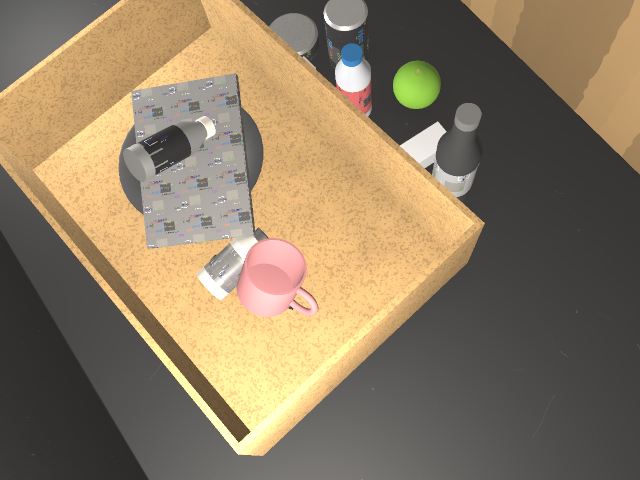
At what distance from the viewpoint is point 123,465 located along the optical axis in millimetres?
1273

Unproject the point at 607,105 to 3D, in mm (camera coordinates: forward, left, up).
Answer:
(1056, -457, 214)

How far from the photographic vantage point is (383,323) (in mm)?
818

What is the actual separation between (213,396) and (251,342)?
11.5 centimetres

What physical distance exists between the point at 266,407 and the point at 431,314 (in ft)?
0.881

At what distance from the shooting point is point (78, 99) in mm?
1040

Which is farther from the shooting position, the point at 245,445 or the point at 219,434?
the point at 219,434

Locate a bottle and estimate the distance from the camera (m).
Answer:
(228, 265), 0.936 m

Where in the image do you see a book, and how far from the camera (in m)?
[206,175], 0.951 m

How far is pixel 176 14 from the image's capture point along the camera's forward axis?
1058mm

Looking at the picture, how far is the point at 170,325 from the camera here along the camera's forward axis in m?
0.979

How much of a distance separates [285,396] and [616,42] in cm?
69.0

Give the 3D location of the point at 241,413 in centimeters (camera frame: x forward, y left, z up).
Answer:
(92.9, 11.0, -24.3)

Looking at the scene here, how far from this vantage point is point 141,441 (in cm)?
93.2

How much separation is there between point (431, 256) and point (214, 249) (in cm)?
32.7

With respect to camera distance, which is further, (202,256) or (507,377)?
(202,256)

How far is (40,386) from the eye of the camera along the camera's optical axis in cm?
115.8

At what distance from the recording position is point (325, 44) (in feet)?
3.654

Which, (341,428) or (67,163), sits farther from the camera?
(67,163)
